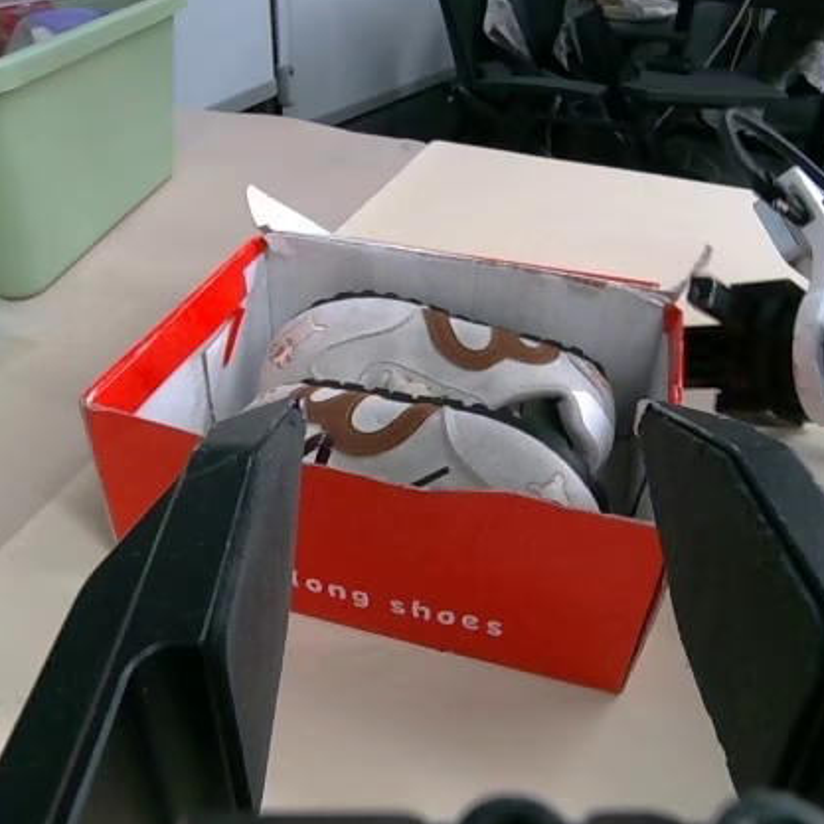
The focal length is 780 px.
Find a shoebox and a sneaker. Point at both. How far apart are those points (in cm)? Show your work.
Shoebox: at (538, 585), depth ≈ 24.1 cm
Sneaker: at (372, 342), depth ≈ 32.1 cm
Offset across the image ≈ 9.7 cm
Depth offset = 32.1 − 24.1 = 8.0 cm
Straight-line distance = √(offset across the image² + depth offset²) = √(9.7² + 8.0²) = 12.6 cm
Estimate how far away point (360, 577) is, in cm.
26.3
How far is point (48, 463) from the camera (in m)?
0.352
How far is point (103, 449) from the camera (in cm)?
27.0
